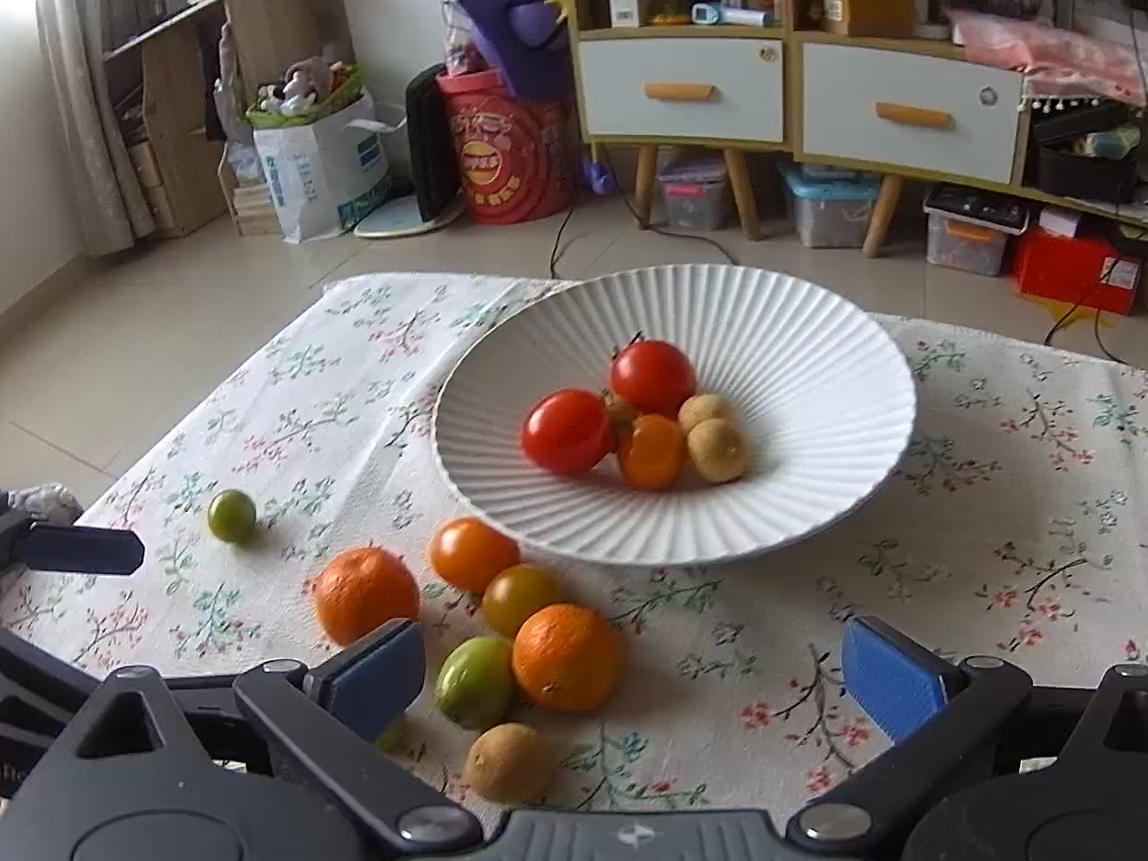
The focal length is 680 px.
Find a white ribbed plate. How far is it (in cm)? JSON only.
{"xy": [819, 387], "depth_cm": 30.9}
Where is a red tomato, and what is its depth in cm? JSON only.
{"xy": [565, 433], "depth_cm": 27.5}
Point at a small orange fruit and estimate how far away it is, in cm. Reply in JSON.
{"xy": [565, 652], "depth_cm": 21.5}
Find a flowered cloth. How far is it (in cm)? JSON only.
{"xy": [1073, 515], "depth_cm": 27.2}
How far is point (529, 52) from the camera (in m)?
1.129
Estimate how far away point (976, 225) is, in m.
1.032
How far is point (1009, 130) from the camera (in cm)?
87.2
